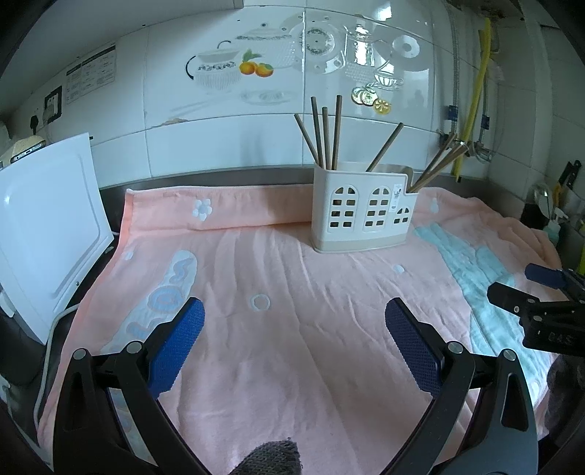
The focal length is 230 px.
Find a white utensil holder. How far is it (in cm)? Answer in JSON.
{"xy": [362, 210], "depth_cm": 35.0}
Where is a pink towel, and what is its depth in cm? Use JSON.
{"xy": [295, 353], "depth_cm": 21.7}
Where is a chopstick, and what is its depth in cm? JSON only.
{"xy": [391, 140], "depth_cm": 28.8}
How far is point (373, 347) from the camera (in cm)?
22.1
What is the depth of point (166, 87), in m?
0.32
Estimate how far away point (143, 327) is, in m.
0.23
